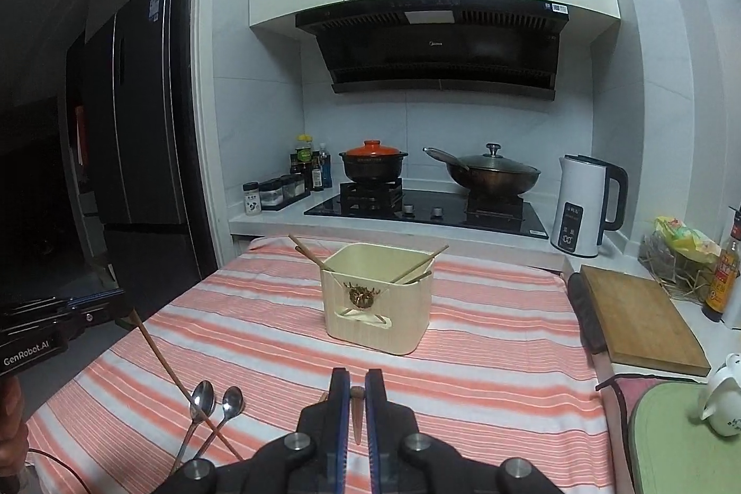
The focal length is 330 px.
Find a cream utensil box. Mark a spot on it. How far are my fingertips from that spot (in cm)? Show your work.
Where the fingertips would meet: pixel (357, 379), depth ≈ 12.9 cm
Cream utensil box: pixel (373, 312), depth ≈ 48.2 cm
Ahead = object depth - fingertip depth = 48.2 - 12.9 = 35.3 cm
Right of the fingertips ≈ 2.7 cm
Down from the fingertips ≈ -0.3 cm
Straight-line distance = √(ahead² + right² + down²) = √(35.3² + 2.7² + (-0.3)²) = 35.4 cm
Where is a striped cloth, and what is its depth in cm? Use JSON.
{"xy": [499, 377], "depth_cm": 43.2}
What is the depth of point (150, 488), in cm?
27.8
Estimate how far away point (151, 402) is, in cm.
40.6
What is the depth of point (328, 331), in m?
0.550
